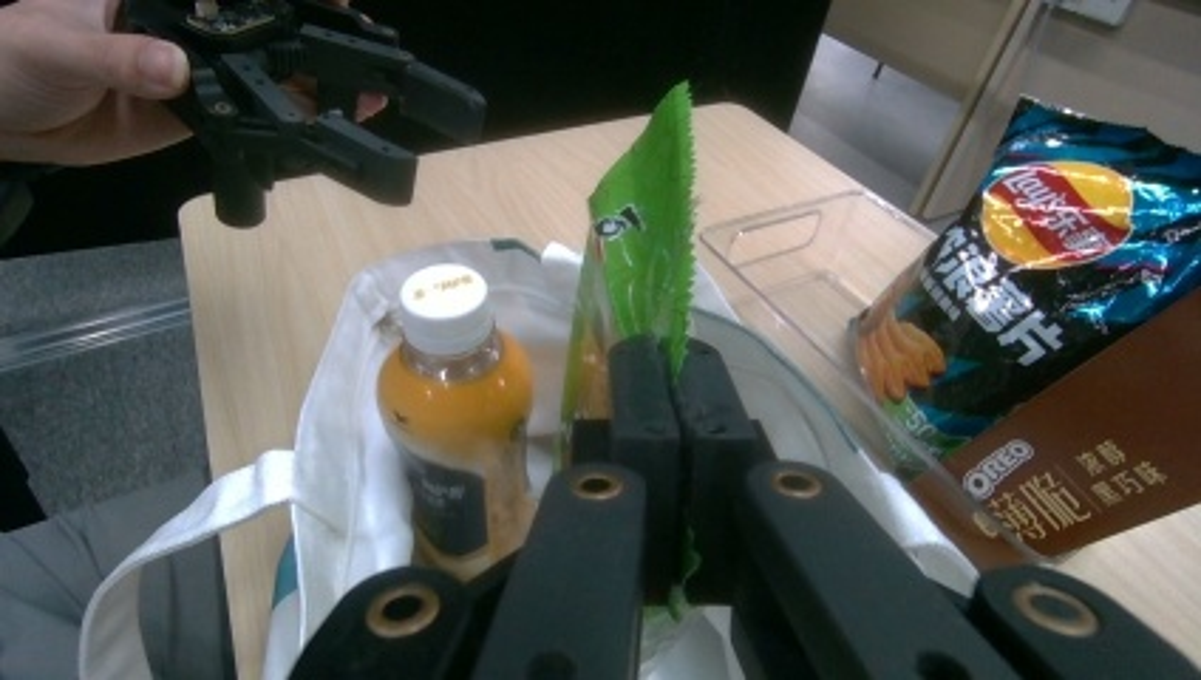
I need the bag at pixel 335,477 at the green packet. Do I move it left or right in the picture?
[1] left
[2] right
2
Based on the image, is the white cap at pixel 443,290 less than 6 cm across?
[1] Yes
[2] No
1
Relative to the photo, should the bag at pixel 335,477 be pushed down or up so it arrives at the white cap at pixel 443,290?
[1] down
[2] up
2
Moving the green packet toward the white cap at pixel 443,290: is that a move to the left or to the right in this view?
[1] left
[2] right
1
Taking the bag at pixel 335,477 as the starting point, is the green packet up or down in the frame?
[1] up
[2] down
1
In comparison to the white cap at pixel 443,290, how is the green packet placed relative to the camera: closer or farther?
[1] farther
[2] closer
2
